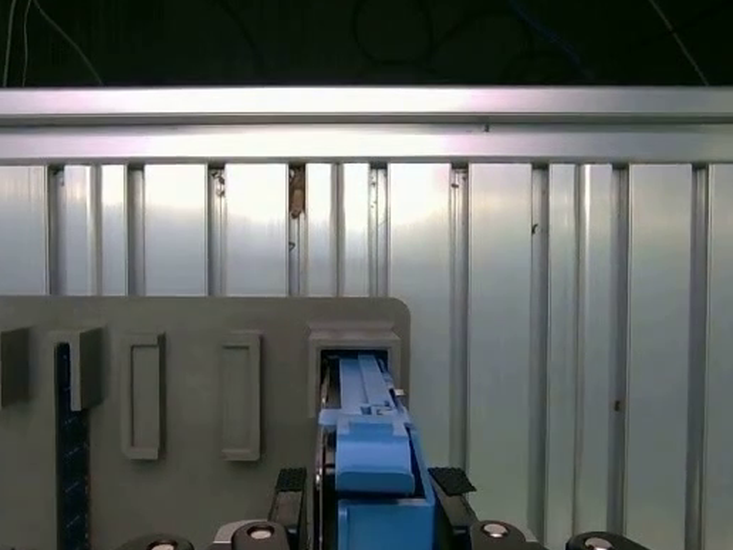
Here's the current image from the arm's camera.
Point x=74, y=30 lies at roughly 42.1 in from the camera.
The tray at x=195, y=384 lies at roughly 10.5 in from the camera.
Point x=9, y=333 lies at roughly 9.7 in from the camera.
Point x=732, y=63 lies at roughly 45.1 in from the camera.
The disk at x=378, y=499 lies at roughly 4.8 in from the camera.
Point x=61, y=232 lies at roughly 10.8 in from the camera.
